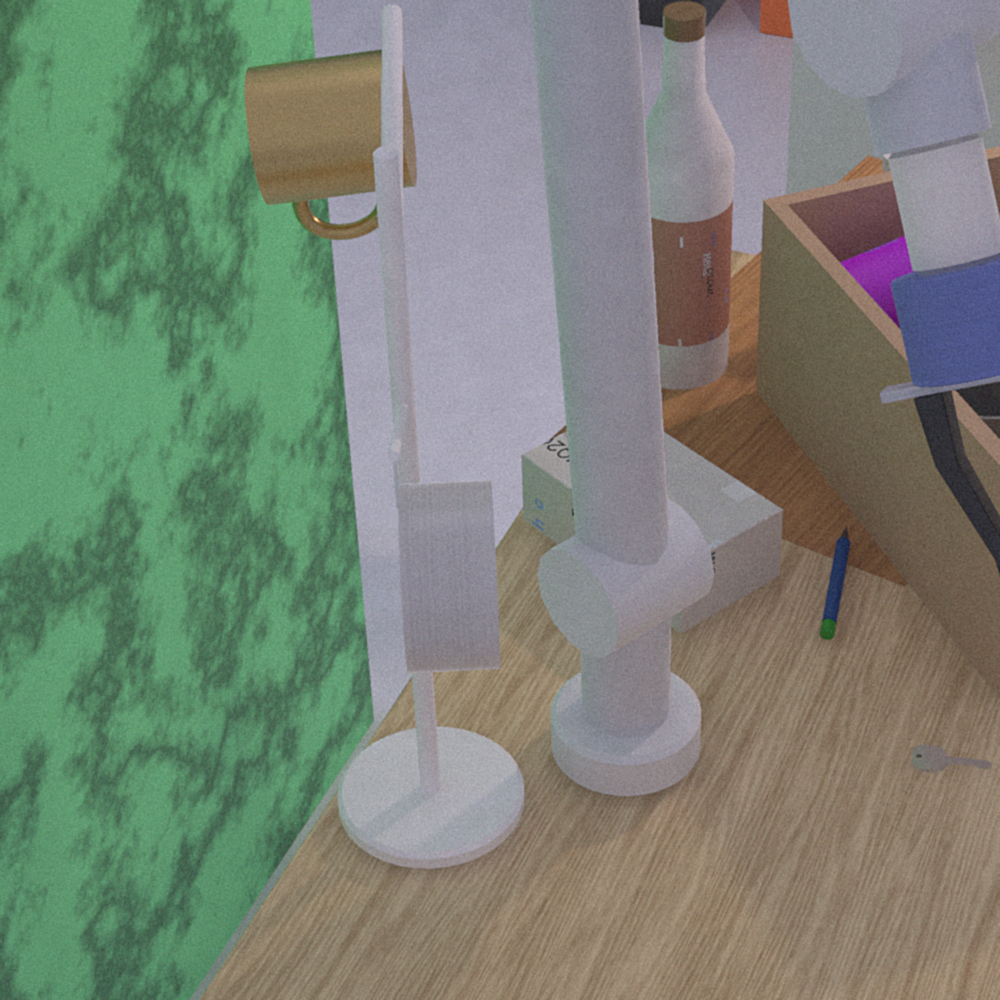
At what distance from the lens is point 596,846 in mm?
1506

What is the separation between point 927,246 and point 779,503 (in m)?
0.618

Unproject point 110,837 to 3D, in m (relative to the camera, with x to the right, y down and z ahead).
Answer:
(-0.329, 0.285, 2.065)

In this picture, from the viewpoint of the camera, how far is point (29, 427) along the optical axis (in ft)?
5.888

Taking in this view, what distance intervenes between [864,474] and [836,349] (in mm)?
90

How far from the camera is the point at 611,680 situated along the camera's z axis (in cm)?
150.4

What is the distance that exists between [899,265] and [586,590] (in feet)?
1.416

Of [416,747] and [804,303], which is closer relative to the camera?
[416,747]

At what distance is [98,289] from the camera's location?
184.5cm

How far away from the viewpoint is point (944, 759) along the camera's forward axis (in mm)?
1552

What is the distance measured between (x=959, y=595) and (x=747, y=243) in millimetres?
1735

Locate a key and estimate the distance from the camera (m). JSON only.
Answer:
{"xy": [940, 759], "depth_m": 1.552}

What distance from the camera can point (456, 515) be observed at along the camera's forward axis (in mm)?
1232

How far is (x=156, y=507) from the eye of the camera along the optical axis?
2.012m

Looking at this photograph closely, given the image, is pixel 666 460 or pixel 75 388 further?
pixel 75 388

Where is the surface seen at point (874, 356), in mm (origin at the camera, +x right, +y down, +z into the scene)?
(254, -97, 1655)

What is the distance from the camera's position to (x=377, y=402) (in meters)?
3.042
